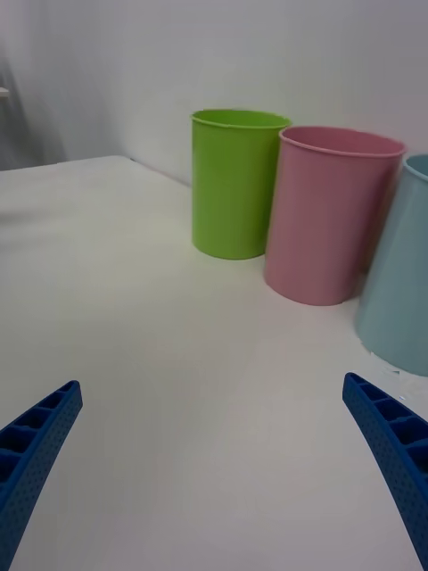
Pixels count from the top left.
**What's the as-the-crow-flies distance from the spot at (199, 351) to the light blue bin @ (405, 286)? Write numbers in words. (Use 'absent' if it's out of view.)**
twenty-five centimetres

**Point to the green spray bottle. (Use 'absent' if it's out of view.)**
absent

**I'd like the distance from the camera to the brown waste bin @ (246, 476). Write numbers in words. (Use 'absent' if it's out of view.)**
absent

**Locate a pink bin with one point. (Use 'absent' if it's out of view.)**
(329, 219)

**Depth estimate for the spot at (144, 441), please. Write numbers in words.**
thirty-three centimetres

